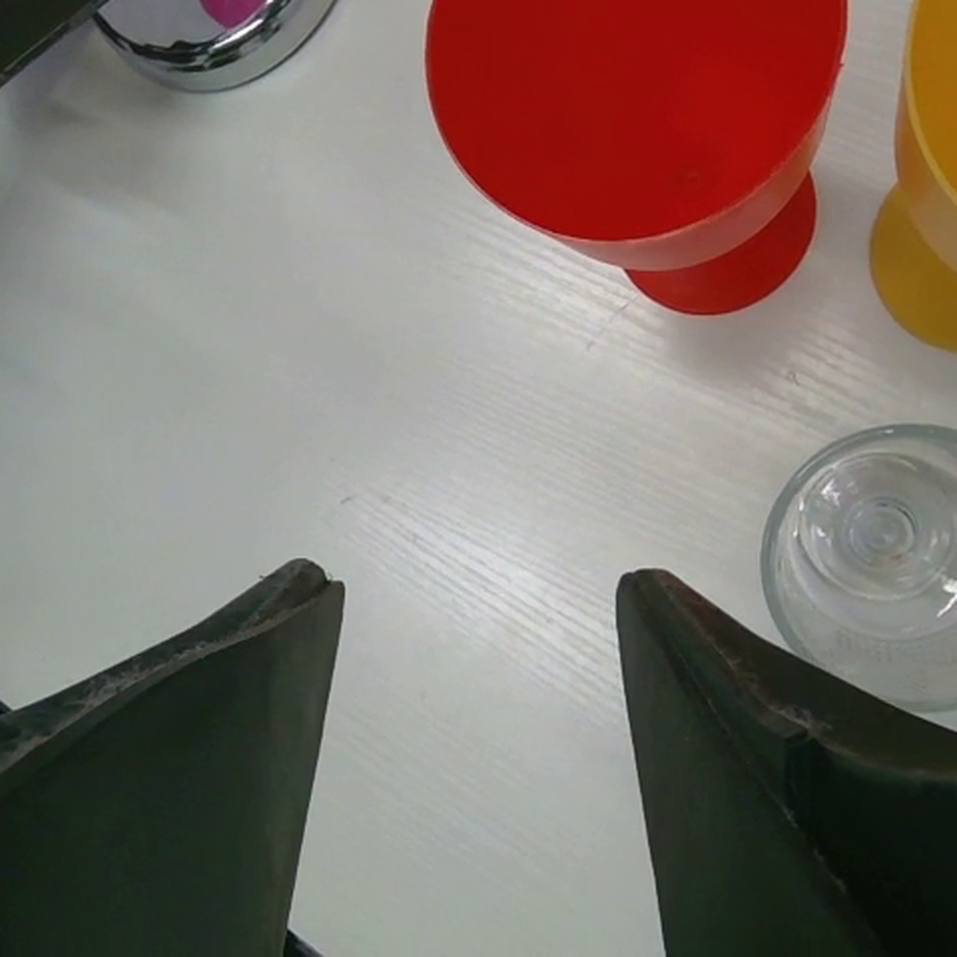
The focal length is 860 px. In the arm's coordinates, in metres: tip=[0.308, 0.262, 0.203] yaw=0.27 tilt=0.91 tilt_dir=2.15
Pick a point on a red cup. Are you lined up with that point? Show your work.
Red cup: at (629, 110)
Spot straight below the gripper: (662, 512)
Gap right in the image ≈ 0.007 m, after correcting for the viewing angle (in raw pixels, the point is left of the landing spot)
Gap up in the image ≈ 0.114 m
Image right, in the arm's axes = (cos(yaw), sin(yaw)) = (cos(0.27), sin(0.27)) = (0.964, 0.267)
Image up, in the arm's axes = (-sin(yaw), cos(yaw)) = (-0.267, 0.964)
Move = gap right × image right + gap up × image up = 0.007 × (0.964, 0.267) + 0.114 × (-0.267, 0.964) = (-0.024, 0.112) m
New position = tip + move = (0.308, 0.262) + (-0.024, 0.112) = (0.284, 0.374) m
Length of the move = √((-0.024)² + 0.112²) = 0.115 m
Lined up (within 0.02 m)? 0.115 ≥ 0.02, so no
